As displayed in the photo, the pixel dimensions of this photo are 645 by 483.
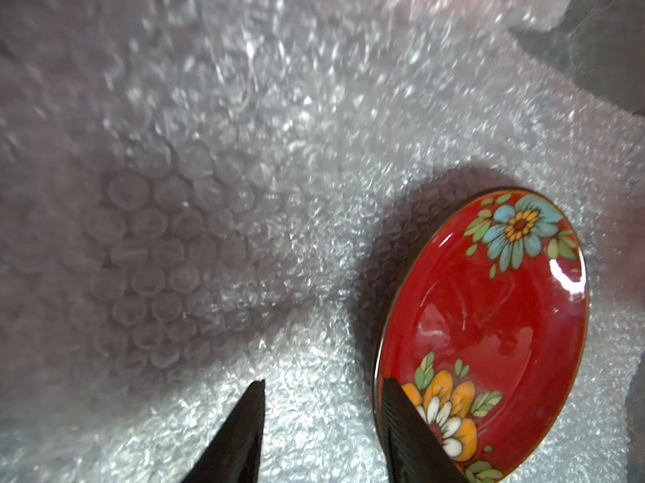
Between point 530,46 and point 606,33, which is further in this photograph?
point 606,33

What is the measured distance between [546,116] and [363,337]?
6.74 inches

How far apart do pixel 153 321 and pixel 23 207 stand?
0.05 metres

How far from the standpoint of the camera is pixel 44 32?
0.08 m

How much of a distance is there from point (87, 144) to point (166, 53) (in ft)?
0.13

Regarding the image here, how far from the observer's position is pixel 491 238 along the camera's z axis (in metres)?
0.15

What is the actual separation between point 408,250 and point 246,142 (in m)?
0.09

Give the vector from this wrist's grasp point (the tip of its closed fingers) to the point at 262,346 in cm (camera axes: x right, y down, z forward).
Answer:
(-2.7, -0.6, 2.4)

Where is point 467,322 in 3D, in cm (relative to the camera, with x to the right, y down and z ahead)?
(8.2, 4.3, 15.4)

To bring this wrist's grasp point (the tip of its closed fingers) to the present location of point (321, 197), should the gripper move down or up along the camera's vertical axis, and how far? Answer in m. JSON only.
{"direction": "up", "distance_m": 0.068}

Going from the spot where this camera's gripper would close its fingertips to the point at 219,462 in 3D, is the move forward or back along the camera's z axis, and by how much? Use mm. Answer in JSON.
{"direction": "back", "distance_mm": 33}

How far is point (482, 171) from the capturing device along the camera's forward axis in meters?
0.15

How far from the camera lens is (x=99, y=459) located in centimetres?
10.1

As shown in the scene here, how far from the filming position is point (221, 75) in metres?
0.10

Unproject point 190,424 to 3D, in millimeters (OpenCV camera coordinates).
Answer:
(-54, 70, 112)

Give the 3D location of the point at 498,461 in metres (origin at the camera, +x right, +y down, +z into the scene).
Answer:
(0.106, 0.125, 0.164)

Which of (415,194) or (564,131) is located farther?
(564,131)

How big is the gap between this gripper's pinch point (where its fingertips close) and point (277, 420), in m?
0.05

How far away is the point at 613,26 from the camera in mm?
181

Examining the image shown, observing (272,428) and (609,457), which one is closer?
(272,428)

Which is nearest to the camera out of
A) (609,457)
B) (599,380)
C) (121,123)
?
(121,123)

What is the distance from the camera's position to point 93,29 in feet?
0.28

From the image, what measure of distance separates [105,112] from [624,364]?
40.2 cm

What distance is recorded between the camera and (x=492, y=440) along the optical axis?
16.7cm

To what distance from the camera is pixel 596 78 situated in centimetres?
18.1

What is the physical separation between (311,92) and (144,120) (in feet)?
0.21

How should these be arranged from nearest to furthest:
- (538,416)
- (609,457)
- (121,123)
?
(121,123) → (538,416) → (609,457)
